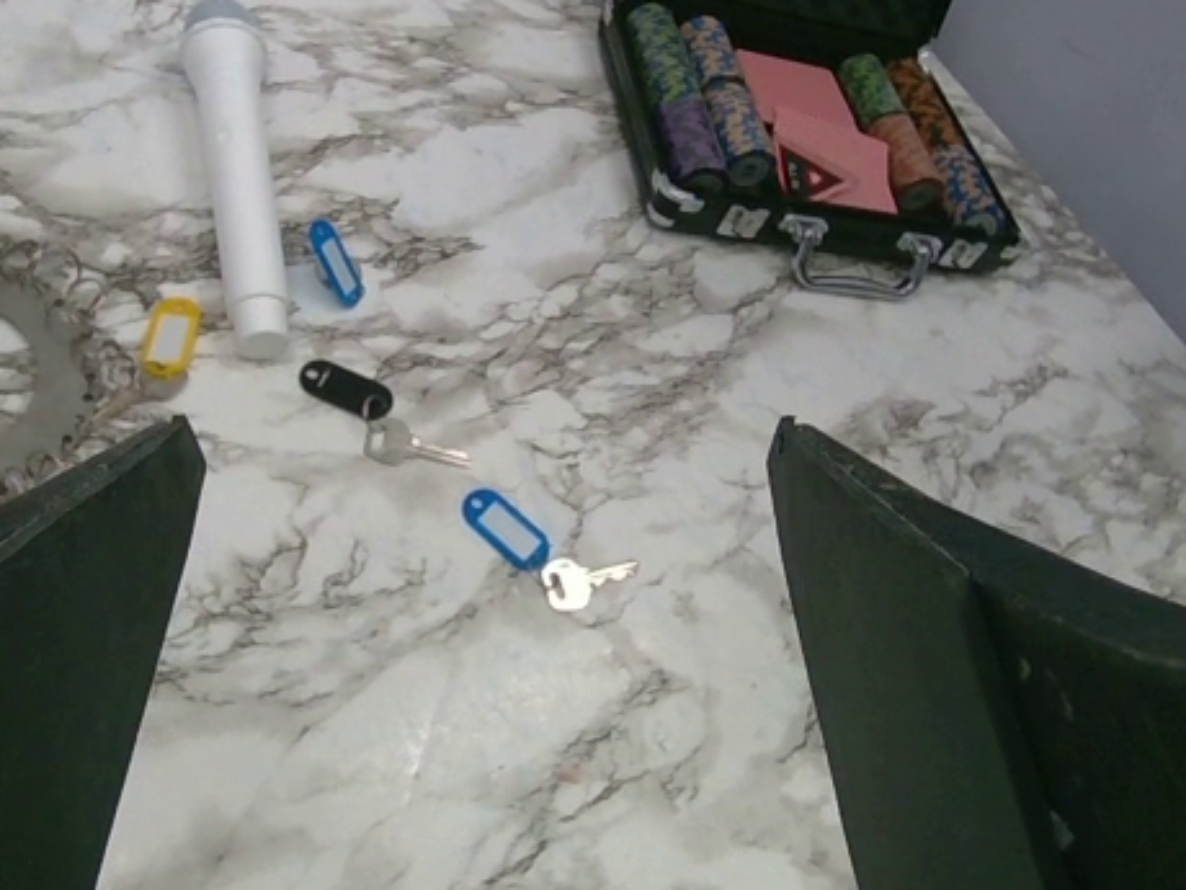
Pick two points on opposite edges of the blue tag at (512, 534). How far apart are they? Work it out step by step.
True span ≈ 4.9 cm
Edges: (468, 495), (545, 564)
Span in the image = sqrt((545 - 468)^2 + (564 - 495)^2) = 103 px
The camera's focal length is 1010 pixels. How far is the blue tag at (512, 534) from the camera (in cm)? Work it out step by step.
Distance = focal length * true span / span in the image = 1010 * 4.9 / 103 = 48.0 cm
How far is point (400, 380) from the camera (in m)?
0.52
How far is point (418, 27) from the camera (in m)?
0.71
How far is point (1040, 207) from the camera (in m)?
0.84
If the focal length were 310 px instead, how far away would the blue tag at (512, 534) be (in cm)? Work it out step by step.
Distance = focal length * true span / span in the image = 310 * 4.9 / 103 = 14.7 cm
